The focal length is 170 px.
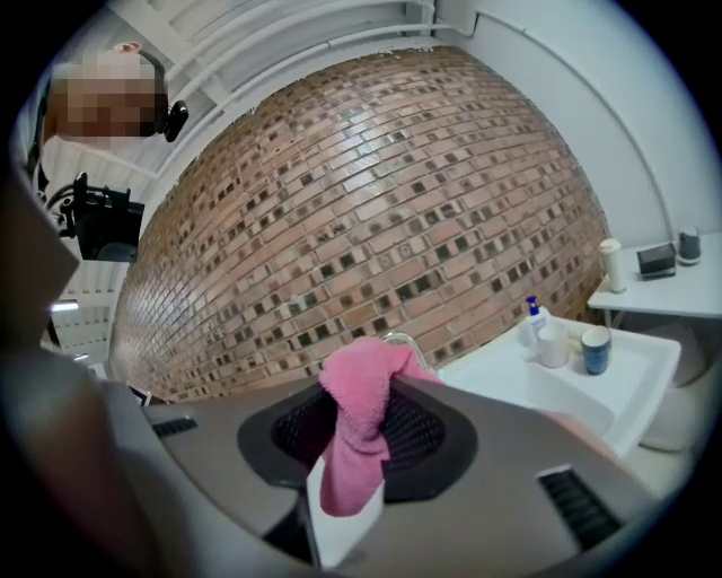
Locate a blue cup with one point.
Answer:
(597, 350)

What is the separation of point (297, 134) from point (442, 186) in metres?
0.68

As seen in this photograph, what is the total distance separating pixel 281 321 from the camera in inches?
23.90

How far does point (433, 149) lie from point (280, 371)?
107.6 centimetres

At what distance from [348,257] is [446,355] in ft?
1.57

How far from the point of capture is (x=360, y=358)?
91 mm

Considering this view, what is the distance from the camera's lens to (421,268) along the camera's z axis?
537 millimetres

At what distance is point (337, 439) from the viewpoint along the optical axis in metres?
0.08

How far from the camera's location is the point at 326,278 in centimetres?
57.9

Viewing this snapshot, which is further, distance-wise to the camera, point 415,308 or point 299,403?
point 415,308

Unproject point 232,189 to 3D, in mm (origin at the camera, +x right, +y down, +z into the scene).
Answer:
(-616, -471, 640)

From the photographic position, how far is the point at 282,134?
0.61 meters

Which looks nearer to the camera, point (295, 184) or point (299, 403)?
point (299, 403)

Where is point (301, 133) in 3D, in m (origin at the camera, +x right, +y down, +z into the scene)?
(-0.266, -0.693, 0.594)

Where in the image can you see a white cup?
(552, 346)

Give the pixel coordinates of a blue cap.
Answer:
[531, 303]

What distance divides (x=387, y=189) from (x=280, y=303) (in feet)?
1.88

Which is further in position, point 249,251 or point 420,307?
point 249,251

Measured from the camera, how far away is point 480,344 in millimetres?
511

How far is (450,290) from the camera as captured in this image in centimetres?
52.5
